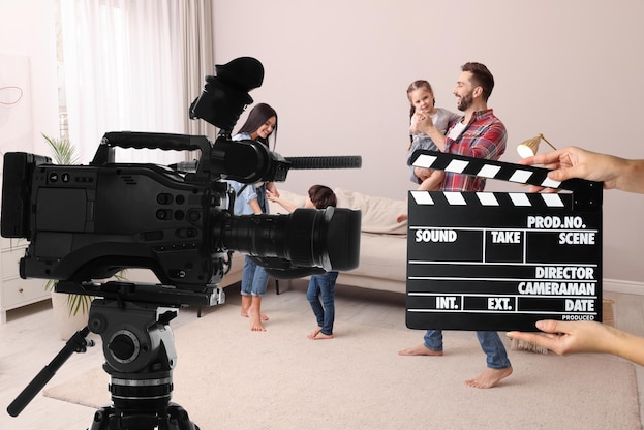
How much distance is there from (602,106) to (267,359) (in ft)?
10.7

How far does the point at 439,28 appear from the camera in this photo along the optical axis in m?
5.25

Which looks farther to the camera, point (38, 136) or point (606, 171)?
point (38, 136)

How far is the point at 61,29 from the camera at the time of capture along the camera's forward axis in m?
4.69

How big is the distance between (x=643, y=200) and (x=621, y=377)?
219cm

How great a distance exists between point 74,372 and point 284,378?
0.99 metres

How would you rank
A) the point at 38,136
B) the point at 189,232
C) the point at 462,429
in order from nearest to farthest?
1. the point at 189,232
2. the point at 462,429
3. the point at 38,136

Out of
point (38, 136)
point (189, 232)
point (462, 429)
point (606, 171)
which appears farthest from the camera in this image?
point (38, 136)

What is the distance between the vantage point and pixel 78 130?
186 inches

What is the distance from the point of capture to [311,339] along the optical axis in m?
3.62

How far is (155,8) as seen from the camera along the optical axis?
213 inches

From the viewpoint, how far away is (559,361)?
10.9ft

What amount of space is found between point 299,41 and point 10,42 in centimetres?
240

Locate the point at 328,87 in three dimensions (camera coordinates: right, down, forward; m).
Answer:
(0.05, -1.12, 5.69)

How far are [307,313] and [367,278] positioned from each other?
18.5 inches

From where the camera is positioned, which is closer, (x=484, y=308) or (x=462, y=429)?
(x=484, y=308)

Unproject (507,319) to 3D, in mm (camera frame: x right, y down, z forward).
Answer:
(401, 228, 1400)

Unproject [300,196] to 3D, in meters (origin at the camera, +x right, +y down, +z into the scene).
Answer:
(-0.17, -0.14, 5.09)

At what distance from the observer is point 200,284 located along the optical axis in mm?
1184

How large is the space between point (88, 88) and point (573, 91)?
12.0 ft

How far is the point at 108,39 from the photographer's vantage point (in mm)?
4900

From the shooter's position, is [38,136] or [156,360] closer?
[156,360]

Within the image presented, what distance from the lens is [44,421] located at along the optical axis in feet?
8.40
